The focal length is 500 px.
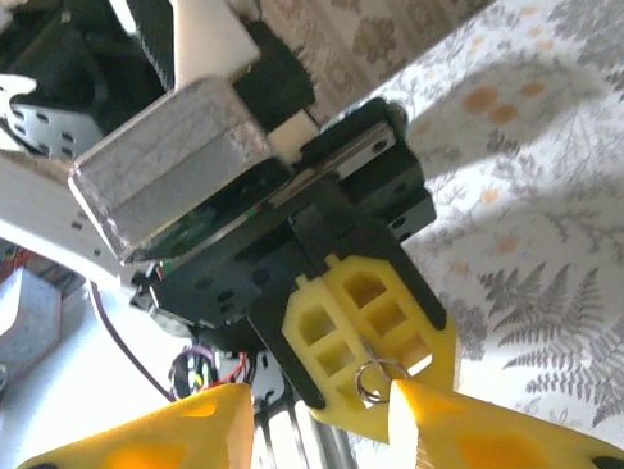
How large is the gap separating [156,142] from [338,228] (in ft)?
0.22

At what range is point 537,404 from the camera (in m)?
0.34

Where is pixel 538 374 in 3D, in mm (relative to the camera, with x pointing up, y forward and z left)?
(-98, 352, -159)

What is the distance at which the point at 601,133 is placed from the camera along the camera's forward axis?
0.43 meters

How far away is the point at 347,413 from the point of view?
0.486 feet

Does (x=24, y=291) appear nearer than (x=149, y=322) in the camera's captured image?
No

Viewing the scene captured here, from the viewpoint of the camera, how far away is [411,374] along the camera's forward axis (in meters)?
0.15

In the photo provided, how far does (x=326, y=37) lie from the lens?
0.69m

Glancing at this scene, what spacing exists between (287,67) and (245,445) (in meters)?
0.08

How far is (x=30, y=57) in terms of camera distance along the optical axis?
221mm

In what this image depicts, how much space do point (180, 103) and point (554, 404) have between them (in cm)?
33.2

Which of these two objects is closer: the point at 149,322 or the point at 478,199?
the point at 478,199

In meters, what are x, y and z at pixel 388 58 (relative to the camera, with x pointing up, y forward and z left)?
(0.260, 0.727, -0.113)

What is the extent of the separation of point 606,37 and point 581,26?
0.04 meters

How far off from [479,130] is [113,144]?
1.548 ft

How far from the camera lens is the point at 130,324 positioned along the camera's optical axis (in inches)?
26.61

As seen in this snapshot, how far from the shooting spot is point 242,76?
0.11m

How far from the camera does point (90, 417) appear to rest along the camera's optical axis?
2.006 ft

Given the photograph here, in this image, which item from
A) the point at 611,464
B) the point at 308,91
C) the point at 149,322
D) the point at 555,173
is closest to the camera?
the point at 611,464

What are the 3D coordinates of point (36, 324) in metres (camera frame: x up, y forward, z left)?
(-0.130, 0.725, 0.398)

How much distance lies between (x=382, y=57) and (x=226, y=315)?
62.6 cm

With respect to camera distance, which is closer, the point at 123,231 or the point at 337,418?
the point at 123,231

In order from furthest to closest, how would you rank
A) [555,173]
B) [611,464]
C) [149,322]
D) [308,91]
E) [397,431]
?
[149,322]
[555,173]
[308,91]
[397,431]
[611,464]
